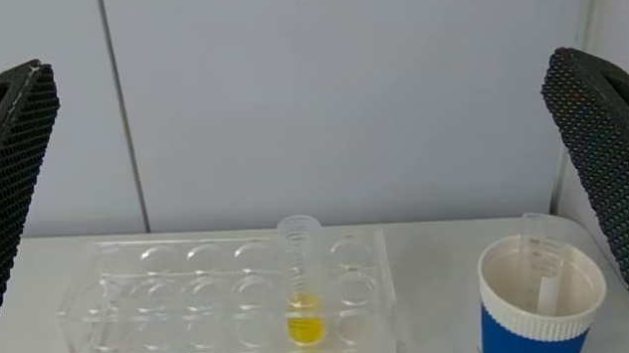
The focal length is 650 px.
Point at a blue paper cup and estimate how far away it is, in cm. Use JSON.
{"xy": [530, 343], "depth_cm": 40.6}
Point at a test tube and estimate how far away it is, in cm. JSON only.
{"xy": [301, 229], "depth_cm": 53.3}
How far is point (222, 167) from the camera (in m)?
0.615
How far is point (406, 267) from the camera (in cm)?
56.3
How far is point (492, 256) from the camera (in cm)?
44.5
